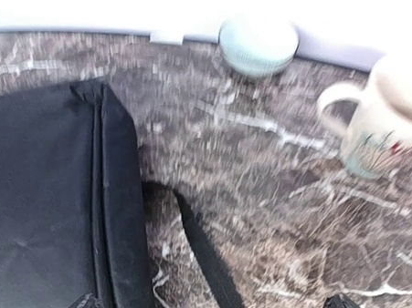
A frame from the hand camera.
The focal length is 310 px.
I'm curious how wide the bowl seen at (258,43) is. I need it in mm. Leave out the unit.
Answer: 105
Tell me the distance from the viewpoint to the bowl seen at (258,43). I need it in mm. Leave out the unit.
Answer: 428
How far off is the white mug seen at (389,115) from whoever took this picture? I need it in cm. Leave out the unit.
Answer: 25.8
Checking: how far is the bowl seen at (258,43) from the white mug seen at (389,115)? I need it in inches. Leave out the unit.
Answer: 9.1
